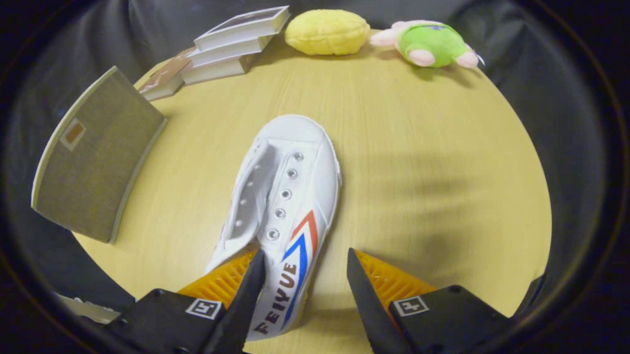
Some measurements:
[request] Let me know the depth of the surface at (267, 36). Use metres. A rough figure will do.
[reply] About 0.31 m
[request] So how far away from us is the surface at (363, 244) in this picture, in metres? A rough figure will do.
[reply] About 0.17 m
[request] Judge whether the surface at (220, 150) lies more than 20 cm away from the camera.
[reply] Yes
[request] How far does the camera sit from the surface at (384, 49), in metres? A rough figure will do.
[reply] About 0.33 m
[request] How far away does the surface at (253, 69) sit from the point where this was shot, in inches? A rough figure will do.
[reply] About 14 in
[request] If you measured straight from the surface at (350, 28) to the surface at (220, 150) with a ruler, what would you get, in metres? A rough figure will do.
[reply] About 0.32 m
